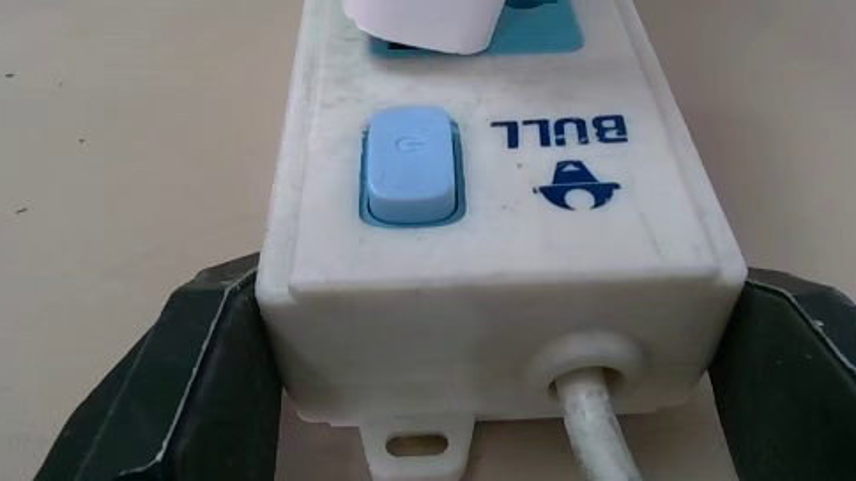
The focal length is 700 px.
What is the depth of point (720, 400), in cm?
8.6
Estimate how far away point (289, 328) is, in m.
0.080
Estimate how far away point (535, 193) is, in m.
0.085
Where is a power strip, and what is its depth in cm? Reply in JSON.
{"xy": [430, 299], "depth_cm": 7.7}
